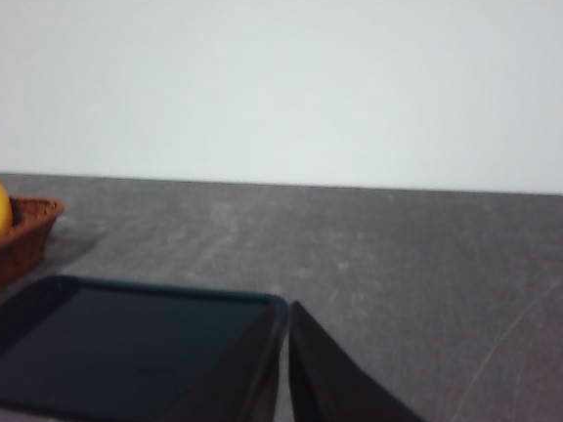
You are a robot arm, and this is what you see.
Question: Depth estimate for pixel [9, 1], please. Answer in inches. No need to be exact.
Answer: 29

Question: hey which is further back, pixel [551, 330] or pixel [204, 251]
Answer: pixel [204, 251]

Question: what depth is pixel [355, 43] at
Answer in inches. No need to be exact.
Answer: 26

Question: At what distance from the camera does pixel [8, 2] appear? Answer in inches. No need to be exact.
Answer: 29

Question: what is distance of pixel [358, 138] to the camera
Answer in inches. No need to be exact.
Answer: 28

Question: How far away from the viewer does pixel [215, 138] sit? Answer in inches. No need to be exact.
Answer: 30

